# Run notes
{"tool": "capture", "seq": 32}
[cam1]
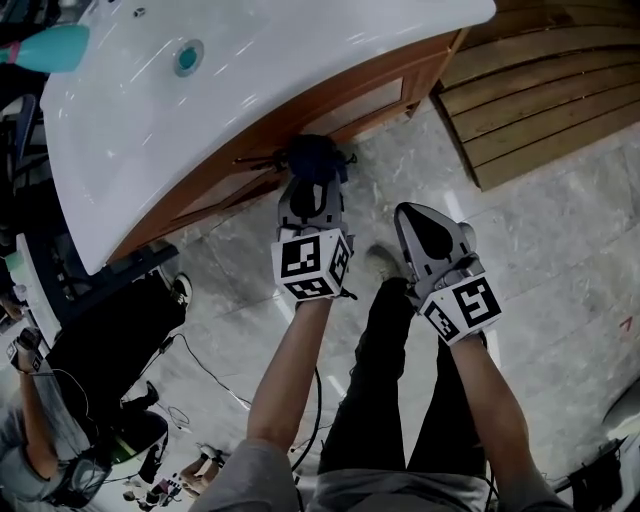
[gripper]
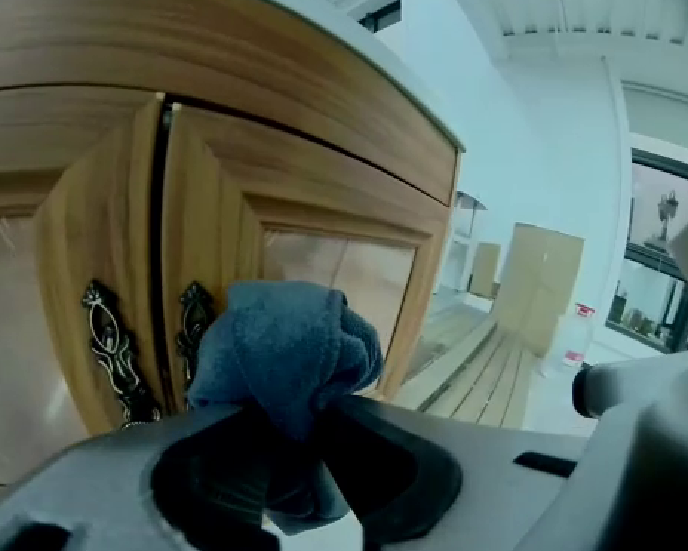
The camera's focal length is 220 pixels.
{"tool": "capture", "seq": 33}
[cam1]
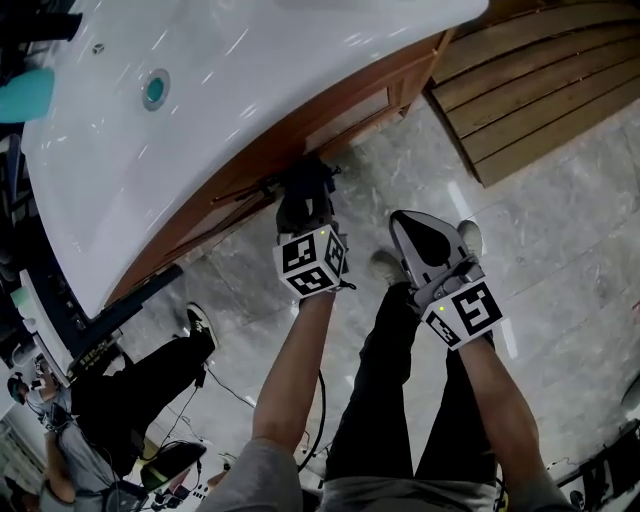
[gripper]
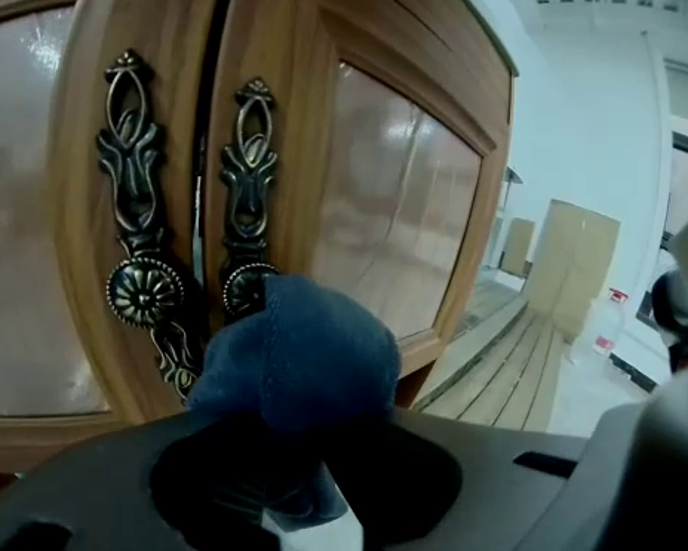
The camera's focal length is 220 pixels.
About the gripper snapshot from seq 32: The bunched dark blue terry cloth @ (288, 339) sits 7.9 centimetres from the camera.
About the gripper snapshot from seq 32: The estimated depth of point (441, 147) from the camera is 21.3 centimetres.
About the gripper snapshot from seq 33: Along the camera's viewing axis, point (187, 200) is 6.9 centimetres out.
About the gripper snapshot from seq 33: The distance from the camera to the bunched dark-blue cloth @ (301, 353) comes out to 7.6 centimetres.
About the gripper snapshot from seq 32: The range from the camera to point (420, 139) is 18.4 centimetres.
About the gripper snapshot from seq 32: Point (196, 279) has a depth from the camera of 8.8 centimetres.
